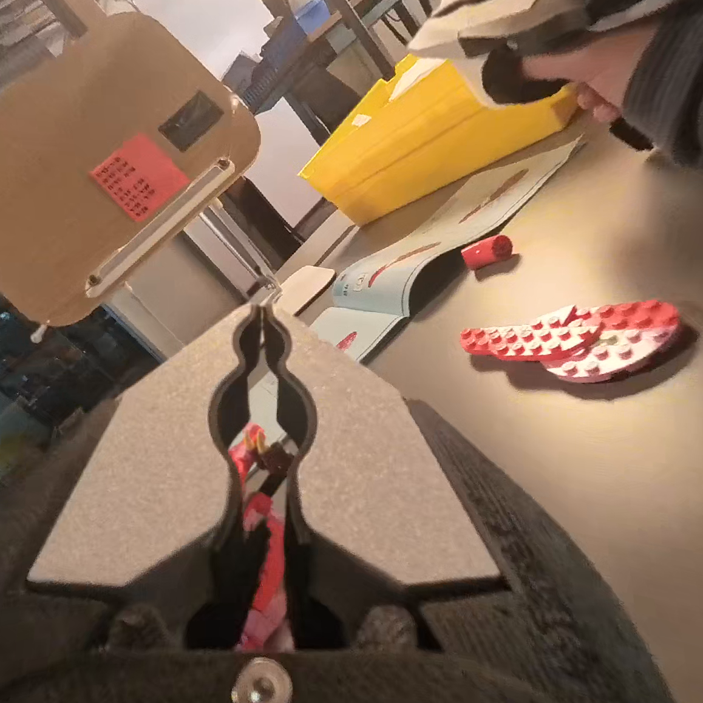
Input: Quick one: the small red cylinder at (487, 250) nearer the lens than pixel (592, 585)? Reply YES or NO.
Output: NO
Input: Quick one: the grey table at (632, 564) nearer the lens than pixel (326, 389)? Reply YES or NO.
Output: NO
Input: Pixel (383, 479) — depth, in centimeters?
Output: 8.1 centimeters
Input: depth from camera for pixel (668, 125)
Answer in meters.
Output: 0.243 meters
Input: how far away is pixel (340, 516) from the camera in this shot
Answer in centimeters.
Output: 7.4 centimeters
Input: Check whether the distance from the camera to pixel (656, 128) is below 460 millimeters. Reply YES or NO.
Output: YES
